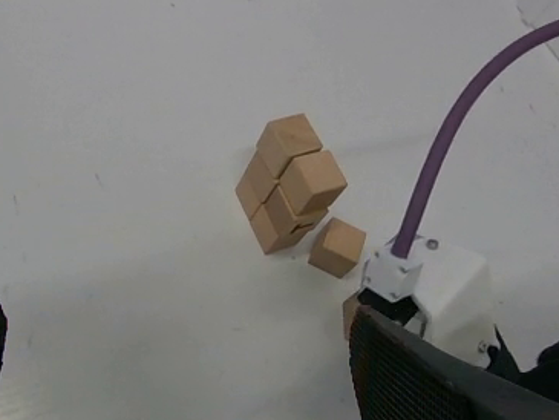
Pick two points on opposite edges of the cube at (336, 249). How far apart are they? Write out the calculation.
Real size ≈ 3.9 cm
Endpoints: (326, 271), (348, 226)
Size in pixels = √((348 - 326)² + (271 - 226)²) = 50 px
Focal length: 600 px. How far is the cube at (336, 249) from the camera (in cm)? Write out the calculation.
Depth = focal length · real size / size in pixels = 600 · 3.9 / 50 = 46.8 cm
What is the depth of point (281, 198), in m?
0.423
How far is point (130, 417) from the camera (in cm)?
38.8
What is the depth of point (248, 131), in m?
0.515
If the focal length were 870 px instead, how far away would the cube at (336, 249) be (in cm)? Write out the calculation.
Depth = focal length · real size / size in pixels = 870 · 3.9 / 50 = 67.9 cm
